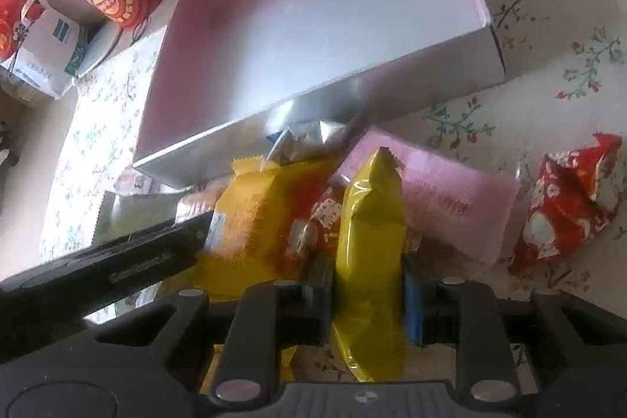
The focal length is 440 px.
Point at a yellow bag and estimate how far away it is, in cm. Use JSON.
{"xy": [368, 333], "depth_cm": 11.2}
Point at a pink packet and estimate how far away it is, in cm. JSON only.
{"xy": [456, 204], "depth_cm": 18.0}
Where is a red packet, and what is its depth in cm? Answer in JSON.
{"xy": [579, 185], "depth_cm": 15.7}
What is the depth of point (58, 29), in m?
1.31
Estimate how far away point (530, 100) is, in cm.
21.4
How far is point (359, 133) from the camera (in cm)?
23.2
